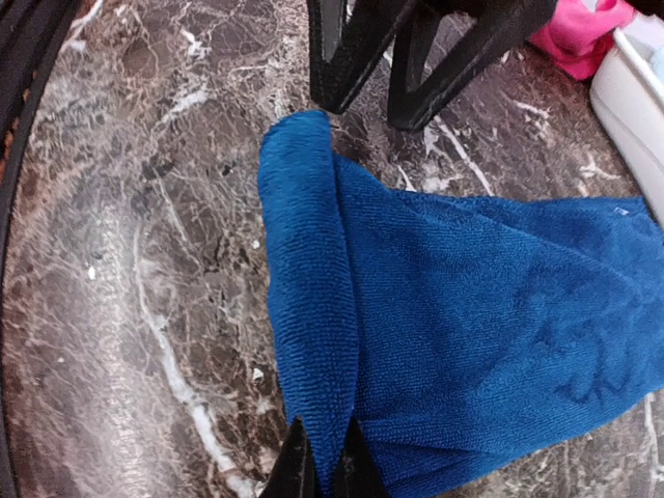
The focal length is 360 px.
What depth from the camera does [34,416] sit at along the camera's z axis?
0.284 ft

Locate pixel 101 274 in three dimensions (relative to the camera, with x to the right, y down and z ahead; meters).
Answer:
(-0.081, 0.009, 0.112)

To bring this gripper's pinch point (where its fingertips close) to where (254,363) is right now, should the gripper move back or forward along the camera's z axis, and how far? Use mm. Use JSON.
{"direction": "forward", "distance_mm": 22}

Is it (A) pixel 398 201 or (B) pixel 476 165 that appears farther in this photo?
(B) pixel 476 165

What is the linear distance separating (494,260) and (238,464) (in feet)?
0.43

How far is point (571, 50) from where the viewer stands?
242 millimetres

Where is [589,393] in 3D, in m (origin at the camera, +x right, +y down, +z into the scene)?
(0.129, 0.069, 0.128)

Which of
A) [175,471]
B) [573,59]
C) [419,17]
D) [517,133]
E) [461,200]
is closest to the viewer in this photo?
[175,471]

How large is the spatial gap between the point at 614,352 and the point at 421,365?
123mm

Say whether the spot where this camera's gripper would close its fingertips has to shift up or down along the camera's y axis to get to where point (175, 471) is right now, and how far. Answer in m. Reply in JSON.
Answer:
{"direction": "down", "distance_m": 0.021}

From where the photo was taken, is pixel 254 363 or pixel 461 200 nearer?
pixel 254 363

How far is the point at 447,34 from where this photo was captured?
9.16 inches

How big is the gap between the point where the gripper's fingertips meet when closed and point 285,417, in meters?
0.02

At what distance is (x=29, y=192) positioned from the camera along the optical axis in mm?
115

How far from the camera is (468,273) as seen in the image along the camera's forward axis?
0.14 m

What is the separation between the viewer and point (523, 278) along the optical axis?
145 millimetres

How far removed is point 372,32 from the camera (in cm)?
8.5

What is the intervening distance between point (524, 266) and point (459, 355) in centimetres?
5.6

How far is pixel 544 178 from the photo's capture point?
0.19 meters

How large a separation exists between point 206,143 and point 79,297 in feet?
0.27

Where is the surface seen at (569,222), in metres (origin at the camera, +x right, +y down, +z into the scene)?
(0.141, -0.016, 0.169)

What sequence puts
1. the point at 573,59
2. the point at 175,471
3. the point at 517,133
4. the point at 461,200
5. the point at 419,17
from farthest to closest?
the point at 573,59
the point at 517,133
the point at 461,200
the point at 419,17
the point at 175,471

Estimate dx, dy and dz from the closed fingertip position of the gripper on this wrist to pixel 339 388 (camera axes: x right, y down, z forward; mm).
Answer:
(4, -17, -8)

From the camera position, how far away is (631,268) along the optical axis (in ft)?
0.55

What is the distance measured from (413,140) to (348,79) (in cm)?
8.6

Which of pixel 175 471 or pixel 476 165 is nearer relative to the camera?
pixel 175 471

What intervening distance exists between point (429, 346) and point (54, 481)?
0.483ft
